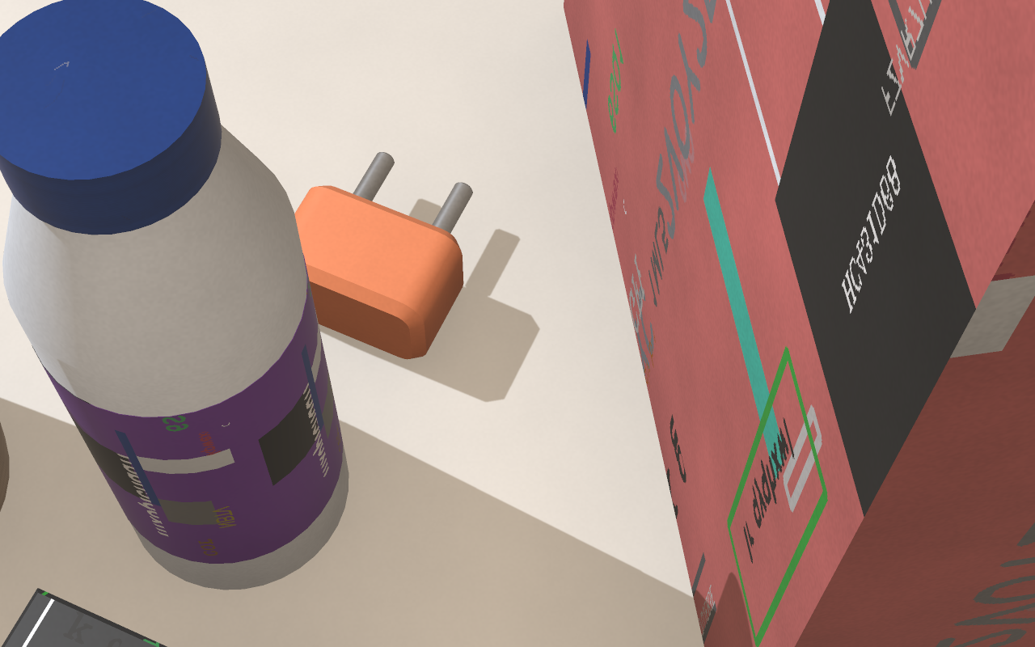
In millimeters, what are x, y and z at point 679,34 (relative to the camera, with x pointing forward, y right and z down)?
(252, 26, -46)

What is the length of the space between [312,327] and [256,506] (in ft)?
0.13

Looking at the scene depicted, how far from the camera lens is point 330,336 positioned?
33.9 centimetres

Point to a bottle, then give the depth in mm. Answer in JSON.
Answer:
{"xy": [166, 293], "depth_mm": 221}

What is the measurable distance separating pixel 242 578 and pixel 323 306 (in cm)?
5.9

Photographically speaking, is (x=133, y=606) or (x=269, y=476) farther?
(x=133, y=606)

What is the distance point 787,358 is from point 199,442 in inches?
3.81

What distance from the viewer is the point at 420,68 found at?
0.37 metres

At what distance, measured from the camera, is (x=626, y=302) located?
0.34 meters

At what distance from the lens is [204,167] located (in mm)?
212

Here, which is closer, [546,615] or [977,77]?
[977,77]

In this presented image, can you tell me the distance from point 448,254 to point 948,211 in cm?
18.7

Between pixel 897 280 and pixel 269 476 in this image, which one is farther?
pixel 269 476

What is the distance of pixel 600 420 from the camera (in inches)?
12.99

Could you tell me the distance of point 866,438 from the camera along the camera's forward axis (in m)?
0.18

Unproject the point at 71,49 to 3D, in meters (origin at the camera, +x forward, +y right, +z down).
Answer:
(0.208, -0.059, -0.036)

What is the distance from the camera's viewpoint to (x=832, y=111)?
177mm

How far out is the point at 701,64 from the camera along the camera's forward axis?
0.786 feet
